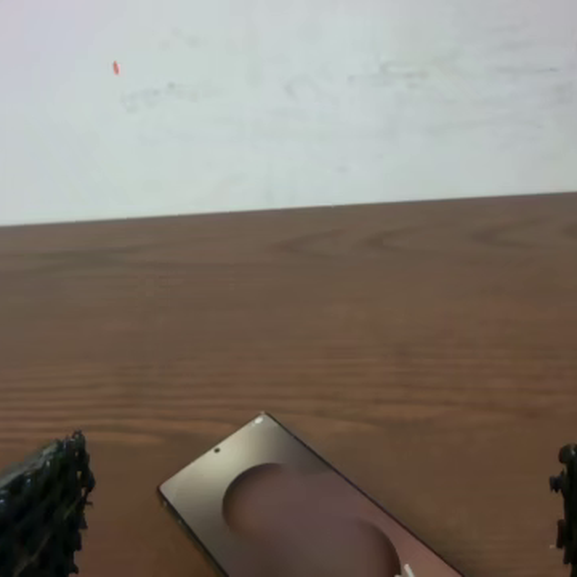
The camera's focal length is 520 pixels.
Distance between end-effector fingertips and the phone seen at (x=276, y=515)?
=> 184mm
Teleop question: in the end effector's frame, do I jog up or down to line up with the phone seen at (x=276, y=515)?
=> down
